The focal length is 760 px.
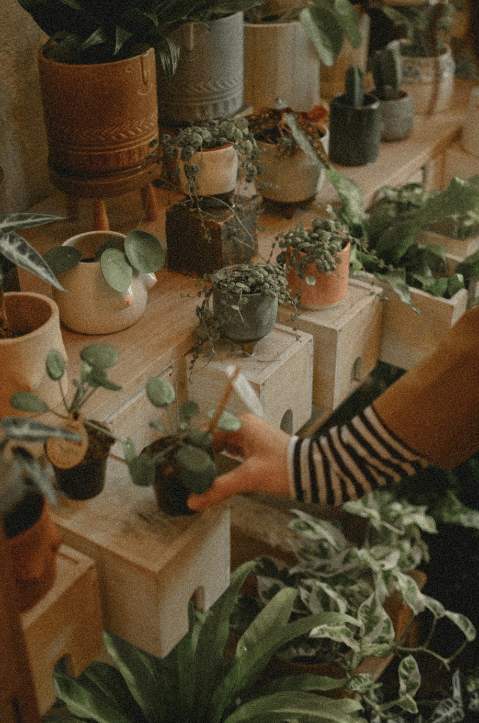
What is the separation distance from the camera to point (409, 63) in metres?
2.23

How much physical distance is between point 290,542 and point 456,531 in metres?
0.59

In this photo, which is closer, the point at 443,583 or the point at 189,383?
the point at 189,383

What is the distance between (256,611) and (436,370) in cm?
86

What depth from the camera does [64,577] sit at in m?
0.98

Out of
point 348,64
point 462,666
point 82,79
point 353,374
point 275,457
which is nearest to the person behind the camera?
point 275,457

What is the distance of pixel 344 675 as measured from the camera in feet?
5.28

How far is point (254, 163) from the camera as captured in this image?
1.52 metres

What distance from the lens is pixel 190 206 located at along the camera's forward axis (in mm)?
1453

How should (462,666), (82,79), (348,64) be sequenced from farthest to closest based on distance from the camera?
1. (348,64)
2. (462,666)
3. (82,79)

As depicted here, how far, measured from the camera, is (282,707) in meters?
1.22

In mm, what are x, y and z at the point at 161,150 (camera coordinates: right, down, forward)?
(-161, -438, 1566)

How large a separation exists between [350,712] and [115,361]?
753 mm

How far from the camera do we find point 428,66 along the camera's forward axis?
2.22m

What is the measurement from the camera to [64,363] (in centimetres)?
99

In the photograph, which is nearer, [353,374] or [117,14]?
[117,14]

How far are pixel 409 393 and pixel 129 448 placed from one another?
422 mm

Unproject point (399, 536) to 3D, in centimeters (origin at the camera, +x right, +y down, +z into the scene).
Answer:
(39, 42, 182)

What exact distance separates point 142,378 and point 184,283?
30cm

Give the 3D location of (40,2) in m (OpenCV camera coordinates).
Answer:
(-0.35, -0.63, 1.33)

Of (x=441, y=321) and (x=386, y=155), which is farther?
(x=386, y=155)

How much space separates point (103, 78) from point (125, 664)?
975 millimetres

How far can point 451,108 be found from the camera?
2348 millimetres
